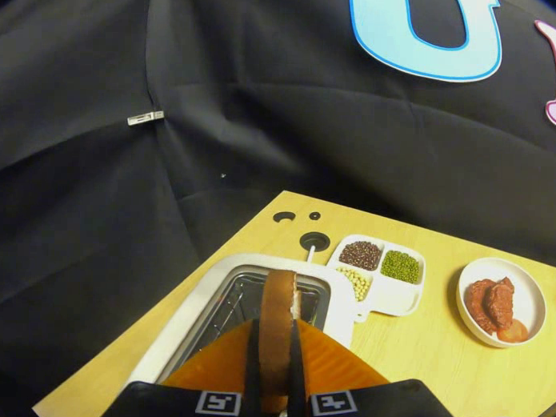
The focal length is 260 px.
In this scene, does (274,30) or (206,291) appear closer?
(206,291)

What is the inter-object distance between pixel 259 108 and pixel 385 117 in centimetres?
29.5

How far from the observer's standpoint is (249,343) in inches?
4.22

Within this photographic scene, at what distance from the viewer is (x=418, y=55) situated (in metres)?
0.35

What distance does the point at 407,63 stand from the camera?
372 mm

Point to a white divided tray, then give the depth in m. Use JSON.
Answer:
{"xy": [392, 275], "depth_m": 0.368}

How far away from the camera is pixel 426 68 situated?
35.8 centimetres

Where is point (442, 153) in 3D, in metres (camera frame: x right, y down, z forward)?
(0.323, -0.130, 0.437)

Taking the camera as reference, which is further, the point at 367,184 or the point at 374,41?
the point at 367,184

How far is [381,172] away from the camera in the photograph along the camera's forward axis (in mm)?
532

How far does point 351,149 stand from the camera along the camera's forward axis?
539mm

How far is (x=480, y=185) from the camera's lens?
0.42 metres

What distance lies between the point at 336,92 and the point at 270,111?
169 mm

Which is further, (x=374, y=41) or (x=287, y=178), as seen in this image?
(x=287, y=178)

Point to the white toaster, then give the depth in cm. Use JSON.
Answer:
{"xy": [176, 327], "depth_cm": 15.6}

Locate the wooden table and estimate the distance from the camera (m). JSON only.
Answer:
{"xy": [424, 355], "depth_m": 0.250}

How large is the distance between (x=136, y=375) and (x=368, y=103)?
0.57 meters

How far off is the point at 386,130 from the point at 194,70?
1.708 feet

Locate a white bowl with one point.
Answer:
(524, 295)

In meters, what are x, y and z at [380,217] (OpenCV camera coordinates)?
(0.222, 0.020, 0.539)

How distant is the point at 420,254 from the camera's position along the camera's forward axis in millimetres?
427
